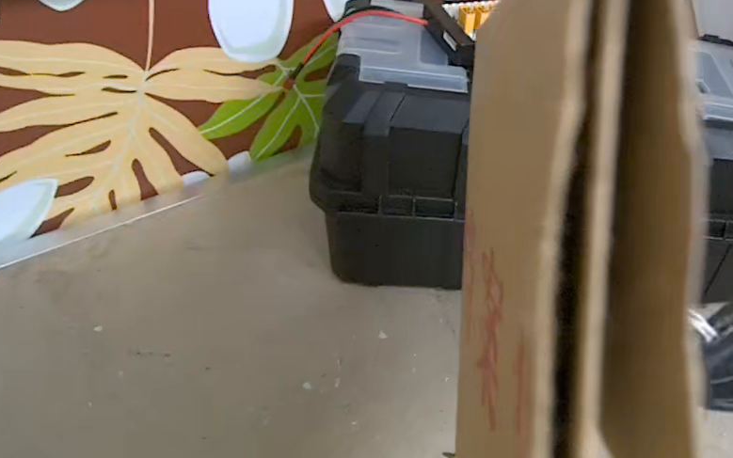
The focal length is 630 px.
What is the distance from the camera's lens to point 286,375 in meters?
0.52

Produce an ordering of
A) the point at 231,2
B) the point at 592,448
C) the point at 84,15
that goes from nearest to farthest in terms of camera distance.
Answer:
the point at 592,448 → the point at 84,15 → the point at 231,2

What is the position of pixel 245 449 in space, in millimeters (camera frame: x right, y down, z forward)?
(-78, 144, 480)

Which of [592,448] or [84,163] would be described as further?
[84,163]

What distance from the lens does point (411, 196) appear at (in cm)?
49.6

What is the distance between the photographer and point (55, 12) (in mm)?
561

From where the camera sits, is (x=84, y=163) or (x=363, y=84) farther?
(x=84, y=163)

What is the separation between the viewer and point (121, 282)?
590 millimetres

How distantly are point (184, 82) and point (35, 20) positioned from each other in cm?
12.0

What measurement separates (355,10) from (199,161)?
0.796 ft

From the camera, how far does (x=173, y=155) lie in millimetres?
685

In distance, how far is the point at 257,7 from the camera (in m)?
0.64

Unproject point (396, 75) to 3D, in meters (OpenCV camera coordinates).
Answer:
(0.026, -0.106, 0.478)

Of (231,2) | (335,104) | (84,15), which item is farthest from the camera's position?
(231,2)

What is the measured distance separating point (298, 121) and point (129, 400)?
332mm

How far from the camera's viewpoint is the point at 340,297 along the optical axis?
57.6cm

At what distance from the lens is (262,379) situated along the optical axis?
51.9 centimetres

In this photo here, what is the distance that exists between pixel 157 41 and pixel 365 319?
285mm

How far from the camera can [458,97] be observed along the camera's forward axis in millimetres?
469

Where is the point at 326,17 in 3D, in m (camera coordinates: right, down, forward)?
(-0.032, -0.202, 0.684)

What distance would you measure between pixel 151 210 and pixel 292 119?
16.4 centimetres

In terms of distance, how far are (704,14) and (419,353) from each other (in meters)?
0.50

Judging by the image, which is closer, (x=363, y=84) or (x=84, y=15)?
(x=363, y=84)
